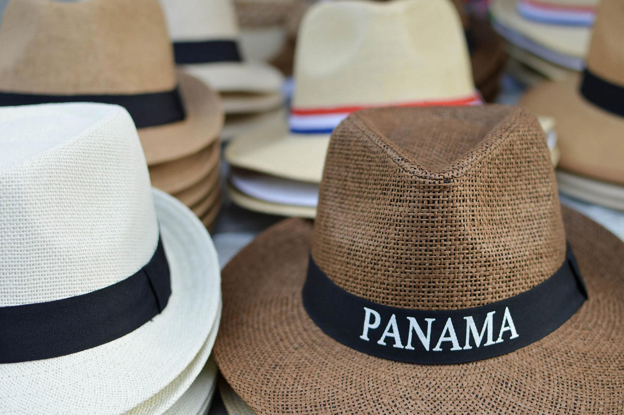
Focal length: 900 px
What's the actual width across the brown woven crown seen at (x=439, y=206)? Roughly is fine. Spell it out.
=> Sixteen centimetres
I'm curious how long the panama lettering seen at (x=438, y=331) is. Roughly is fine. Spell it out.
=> Ten centimetres
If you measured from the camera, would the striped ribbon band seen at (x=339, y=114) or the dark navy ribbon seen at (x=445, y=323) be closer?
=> The dark navy ribbon
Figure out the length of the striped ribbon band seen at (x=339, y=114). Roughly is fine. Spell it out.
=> Eighteen centimetres
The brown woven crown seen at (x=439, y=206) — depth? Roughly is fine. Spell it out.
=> Fifty-six centimetres
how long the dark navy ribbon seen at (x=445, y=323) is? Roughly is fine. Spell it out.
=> Seventeen centimetres
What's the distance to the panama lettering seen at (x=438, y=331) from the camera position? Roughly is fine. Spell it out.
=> Fifty-seven centimetres
